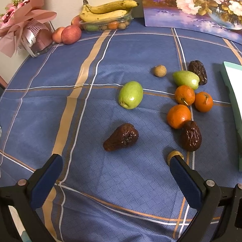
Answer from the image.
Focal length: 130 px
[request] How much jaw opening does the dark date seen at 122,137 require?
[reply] 2.9 cm
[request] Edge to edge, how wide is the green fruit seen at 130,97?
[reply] 3.9 cm
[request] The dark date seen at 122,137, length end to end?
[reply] 5.3 cm
